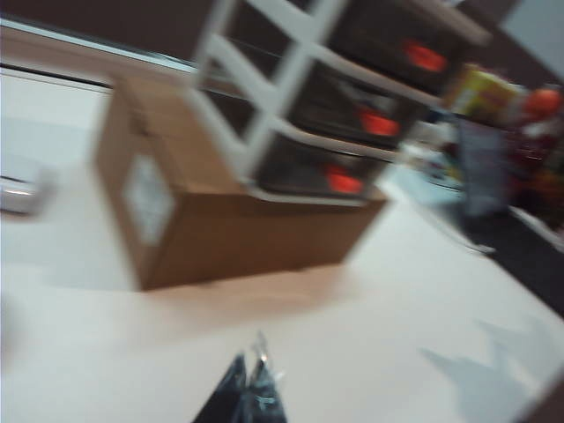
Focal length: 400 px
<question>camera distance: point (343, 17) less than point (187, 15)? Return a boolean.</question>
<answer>True</answer>
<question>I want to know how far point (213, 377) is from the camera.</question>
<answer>Roughly 26.3cm.</answer>
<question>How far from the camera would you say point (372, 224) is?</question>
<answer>Roughly 42.2cm.</answer>
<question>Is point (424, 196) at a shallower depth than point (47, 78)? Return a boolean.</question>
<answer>False</answer>
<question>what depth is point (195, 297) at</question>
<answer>Roughly 30.9cm.</answer>
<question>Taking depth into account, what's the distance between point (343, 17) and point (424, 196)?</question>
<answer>Roughly 60.3cm.</answer>
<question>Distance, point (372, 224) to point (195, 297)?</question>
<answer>Roughly 20.3cm.</answer>
